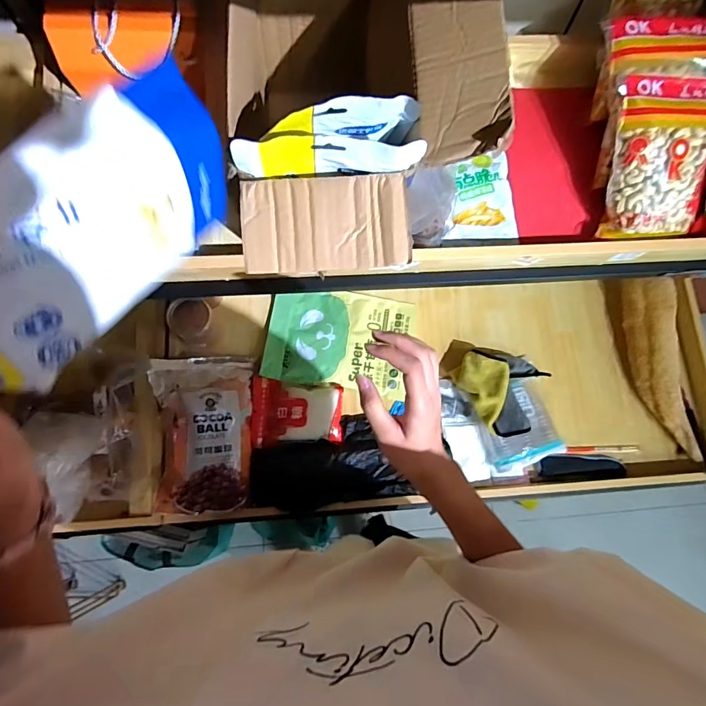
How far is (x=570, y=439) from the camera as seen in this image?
95.6 cm

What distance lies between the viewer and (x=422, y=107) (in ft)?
1.190

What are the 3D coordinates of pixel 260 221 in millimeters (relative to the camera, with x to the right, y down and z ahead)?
(-79, -112, 351)

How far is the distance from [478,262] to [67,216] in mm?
480

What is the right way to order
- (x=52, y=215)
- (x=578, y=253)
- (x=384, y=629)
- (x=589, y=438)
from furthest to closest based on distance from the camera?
(x=589, y=438), (x=578, y=253), (x=384, y=629), (x=52, y=215)

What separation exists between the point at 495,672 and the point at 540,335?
2.787ft

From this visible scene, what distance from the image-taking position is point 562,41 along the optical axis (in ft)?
1.992

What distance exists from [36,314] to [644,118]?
68.3 cm

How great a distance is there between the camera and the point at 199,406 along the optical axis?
805 millimetres

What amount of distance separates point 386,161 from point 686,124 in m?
0.460

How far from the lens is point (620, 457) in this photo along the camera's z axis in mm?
941

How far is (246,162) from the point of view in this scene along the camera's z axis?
0.346 metres

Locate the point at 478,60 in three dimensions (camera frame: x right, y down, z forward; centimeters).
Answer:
(10.8, -25.4, 35.6)

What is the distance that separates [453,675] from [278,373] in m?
0.702

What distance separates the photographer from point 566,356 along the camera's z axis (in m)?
0.967

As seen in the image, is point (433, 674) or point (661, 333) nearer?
point (433, 674)

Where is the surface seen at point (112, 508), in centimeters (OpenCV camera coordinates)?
(-46.4, 30.0, 79.9)

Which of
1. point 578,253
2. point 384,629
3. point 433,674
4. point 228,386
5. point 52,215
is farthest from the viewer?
point 228,386

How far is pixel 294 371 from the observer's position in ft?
2.977

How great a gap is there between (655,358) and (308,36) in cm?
91.2

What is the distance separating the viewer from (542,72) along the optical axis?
2.088ft

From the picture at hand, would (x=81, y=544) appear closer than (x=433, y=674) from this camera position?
No

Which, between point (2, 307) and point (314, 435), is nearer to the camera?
point (2, 307)
